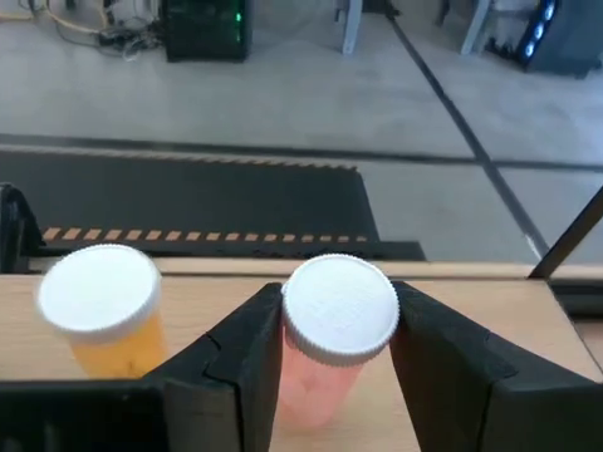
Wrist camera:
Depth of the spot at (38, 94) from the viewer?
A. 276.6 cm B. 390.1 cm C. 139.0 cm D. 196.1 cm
D
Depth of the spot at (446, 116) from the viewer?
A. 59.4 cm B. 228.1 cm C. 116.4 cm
B
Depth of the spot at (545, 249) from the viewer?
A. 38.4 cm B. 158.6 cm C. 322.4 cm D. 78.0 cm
B
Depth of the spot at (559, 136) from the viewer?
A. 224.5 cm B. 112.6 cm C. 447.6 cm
A
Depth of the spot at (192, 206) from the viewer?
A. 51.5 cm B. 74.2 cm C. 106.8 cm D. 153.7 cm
D
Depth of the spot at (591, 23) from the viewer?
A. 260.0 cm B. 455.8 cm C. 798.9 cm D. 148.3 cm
A
